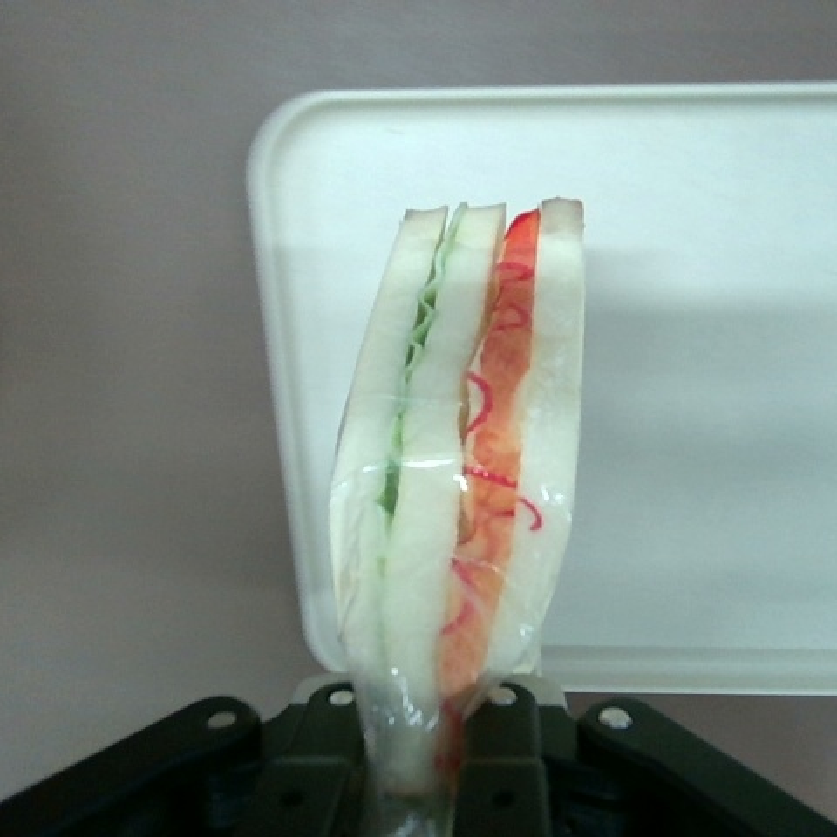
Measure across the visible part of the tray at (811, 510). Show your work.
Actual size ≈ 26.9 cm
Edge pixels: (647, 88), (647, 691)
Apparent size = 691 - 88 = 603 px
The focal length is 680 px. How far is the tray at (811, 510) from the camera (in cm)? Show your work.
Depth = focal length × actual size / apparent size = 680 × 26.9 / 603 = 30.3 cm
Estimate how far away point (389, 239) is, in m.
0.270
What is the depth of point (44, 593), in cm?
33.5
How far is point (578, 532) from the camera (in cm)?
31.0
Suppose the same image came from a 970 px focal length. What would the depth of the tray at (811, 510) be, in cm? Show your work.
Depth = focal length × actual size / apparent size = 970 × 26.9 / 603 = 43.3 cm
